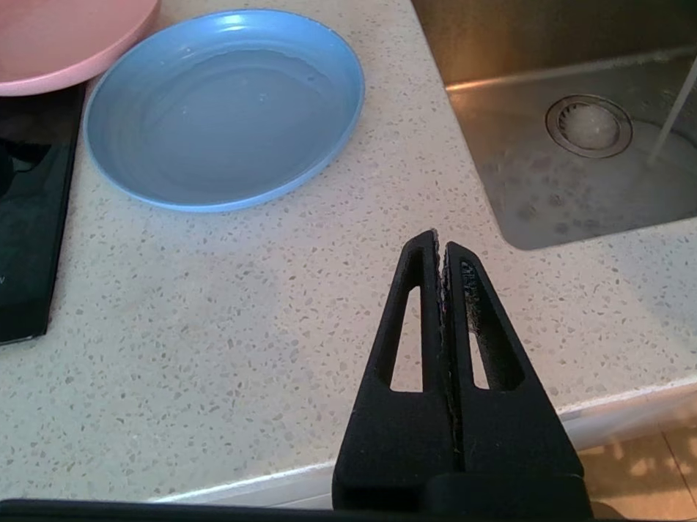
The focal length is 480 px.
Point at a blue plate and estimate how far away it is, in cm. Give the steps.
Position in the image: (223, 110)
Opposite edges: (87, 147), (362, 76)
Size in the image = sqrt((362 - 87)**2 + (147 - 76)**2) = 284 px
Real size ~ 20.5 cm
Distance = focal length * real size / size in the image = 480 * 20.5 / 284 = 34.6 cm
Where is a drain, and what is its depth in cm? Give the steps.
Position in the image: (588, 123)
Opposite edges: (546, 126), (631, 126)
Size in the image = 631 - 546 = 85 px
Real size ~ 10.8 cm
Distance = focal length * real size / size in the image = 480 * 10.8 / 85 = 61.0 cm
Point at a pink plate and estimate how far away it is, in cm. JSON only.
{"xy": [2, 46], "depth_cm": 40.4}
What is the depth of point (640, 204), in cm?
55.4
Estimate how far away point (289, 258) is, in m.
0.312
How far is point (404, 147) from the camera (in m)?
0.354
